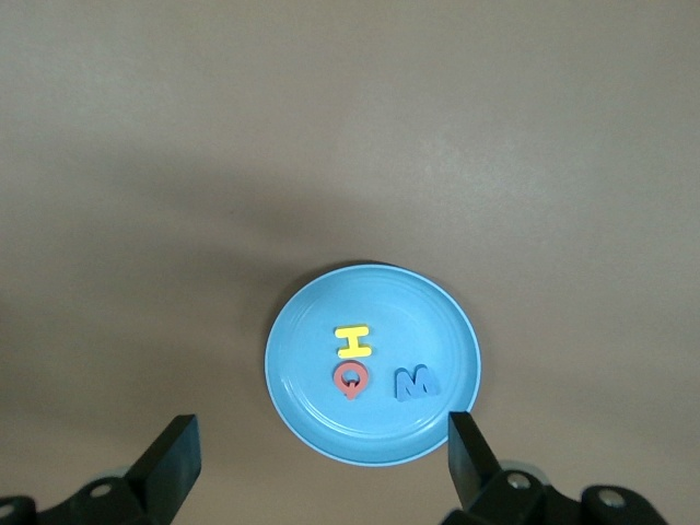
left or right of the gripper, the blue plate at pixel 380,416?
My answer: right.
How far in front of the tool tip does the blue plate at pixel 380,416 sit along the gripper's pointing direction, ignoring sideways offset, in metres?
Around 0.236 m forward.
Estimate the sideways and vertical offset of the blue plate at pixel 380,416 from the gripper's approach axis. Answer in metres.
Move the gripper 0.040 m right and 0.117 m down.
